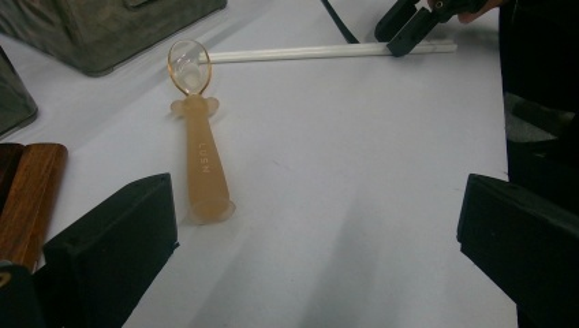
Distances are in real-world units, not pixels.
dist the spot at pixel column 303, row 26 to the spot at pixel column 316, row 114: 120 millimeters
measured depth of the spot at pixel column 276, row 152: 175 millimeters
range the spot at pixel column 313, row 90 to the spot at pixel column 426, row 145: 88 millimeters
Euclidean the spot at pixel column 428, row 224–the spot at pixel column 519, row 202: 98 millimeters
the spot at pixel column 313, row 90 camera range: 218 millimeters
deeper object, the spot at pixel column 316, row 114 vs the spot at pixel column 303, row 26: The spot at pixel column 303, row 26
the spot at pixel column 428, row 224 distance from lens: 160 millimeters
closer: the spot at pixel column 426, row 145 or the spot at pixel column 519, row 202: The spot at pixel column 519, row 202
